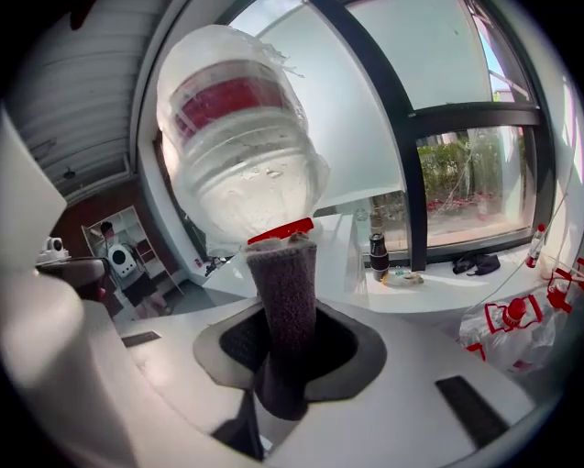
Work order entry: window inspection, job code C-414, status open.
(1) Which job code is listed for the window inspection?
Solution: C-414.
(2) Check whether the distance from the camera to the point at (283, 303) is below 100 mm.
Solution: Yes.
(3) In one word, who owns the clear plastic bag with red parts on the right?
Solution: Unknown.
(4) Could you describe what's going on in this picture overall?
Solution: A wide fisheye view shows a bright room with a large, clear plastic-wrapped container with a red band in the middle, just above a dark fuzzy object. On the right, a dark-framed window looks out on greenery, with a bottle and other small items on the white sill. In the background on the left, a person stands near some white shelving.
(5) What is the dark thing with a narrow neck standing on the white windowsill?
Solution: A bottle.
